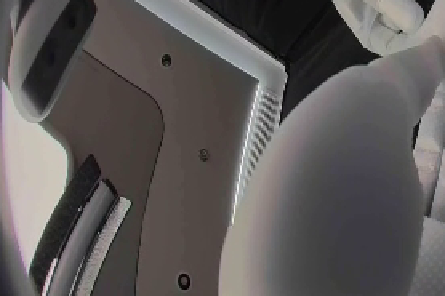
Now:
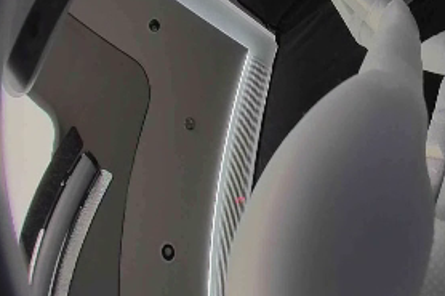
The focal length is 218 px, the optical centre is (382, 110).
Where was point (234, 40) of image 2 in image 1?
[244, 72]
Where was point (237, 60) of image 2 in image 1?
[248, 91]
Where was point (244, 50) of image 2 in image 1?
[254, 81]
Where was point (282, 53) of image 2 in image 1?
[292, 82]
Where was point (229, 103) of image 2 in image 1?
[242, 134]
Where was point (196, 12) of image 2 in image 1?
[206, 46]
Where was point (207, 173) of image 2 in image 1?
[222, 203]
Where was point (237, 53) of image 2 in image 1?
[248, 85]
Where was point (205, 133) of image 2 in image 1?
[219, 164]
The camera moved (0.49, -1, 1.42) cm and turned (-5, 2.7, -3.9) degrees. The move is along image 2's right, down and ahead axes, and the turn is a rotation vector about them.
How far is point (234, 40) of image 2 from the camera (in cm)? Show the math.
Same point in image 1: (244, 72)
Lens distortion: too large to triangulate
Estimated depth ≈ 127.5 cm
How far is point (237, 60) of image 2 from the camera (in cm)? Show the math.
Same point in image 1: (248, 91)
Lens distortion: too large to triangulate
Estimated depth ≈ 128.2 cm
